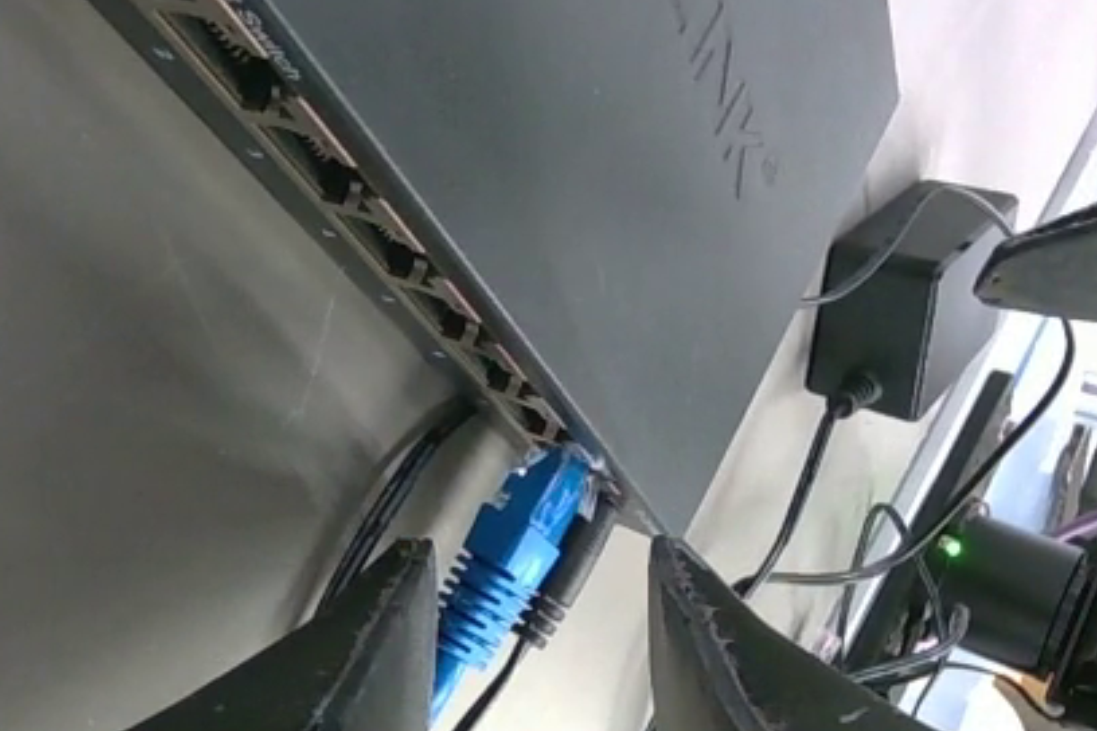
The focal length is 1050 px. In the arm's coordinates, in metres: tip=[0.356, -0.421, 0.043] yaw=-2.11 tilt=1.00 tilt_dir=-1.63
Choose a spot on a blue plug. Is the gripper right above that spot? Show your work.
Blue plug: pixel (514, 536)
Where the gripper would land: (518, 555)
Offset right in the image ≈ 0.001 m
Offset up in the image ≈ 0.003 m
Image right, in the arm's axes = (cos(yaw), sin(yaw)) = (cos(-2.11), sin(-2.11)) = (-0.513, -0.858)
Image up, in the arm's axes = (-sin(yaw), cos(yaw)) = (0.858, -0.513)
Move = offset right × image right + offset up × image up = 0.001 × (-0.513, -0.858) + 0.003 × (0.858, -0.513) = (0.002, -0.002) m
Target = tip + move = (0.356, -0.421) + (0.002, -0.002) = (0.358, -0.423) m
Length of the move = √(0.002² + (-0.002)²) = 0.003 m
Lined up (within 0.02 m)? 0.003 < 0.02, so yes
